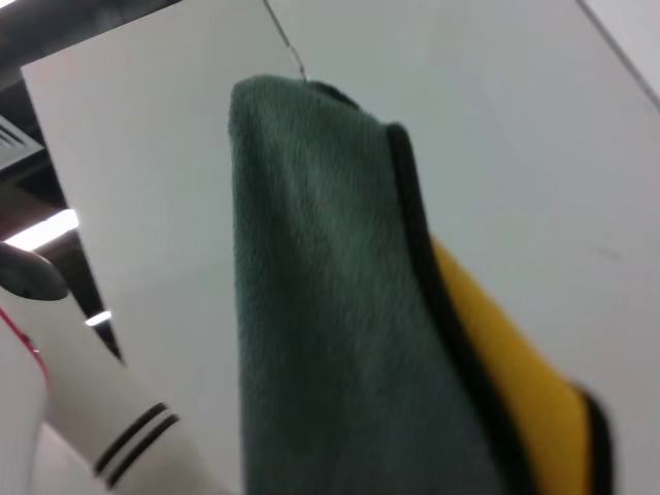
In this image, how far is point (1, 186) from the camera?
126.73 inches

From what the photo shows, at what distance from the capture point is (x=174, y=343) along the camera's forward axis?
0.800 meters

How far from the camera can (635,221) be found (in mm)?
787

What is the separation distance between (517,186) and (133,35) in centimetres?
60.4

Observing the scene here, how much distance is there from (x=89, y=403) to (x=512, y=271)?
530 millimetres

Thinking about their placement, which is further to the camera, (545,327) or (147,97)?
(147,97)

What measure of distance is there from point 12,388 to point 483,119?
0.671m

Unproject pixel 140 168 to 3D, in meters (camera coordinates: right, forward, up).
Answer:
(-0.275, 0.879, 0.113)

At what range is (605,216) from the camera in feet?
2.597

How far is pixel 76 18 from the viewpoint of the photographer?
2.881 m

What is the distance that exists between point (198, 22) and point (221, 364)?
512 millimetres

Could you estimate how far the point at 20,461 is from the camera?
335mm

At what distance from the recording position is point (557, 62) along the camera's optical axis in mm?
857

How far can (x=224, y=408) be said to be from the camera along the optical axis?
2.526ft

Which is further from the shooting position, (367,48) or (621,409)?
(367,48)

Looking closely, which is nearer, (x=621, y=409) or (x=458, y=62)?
(x=621, y=409)

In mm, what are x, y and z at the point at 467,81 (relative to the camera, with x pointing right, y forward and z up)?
(180, 864, 230)
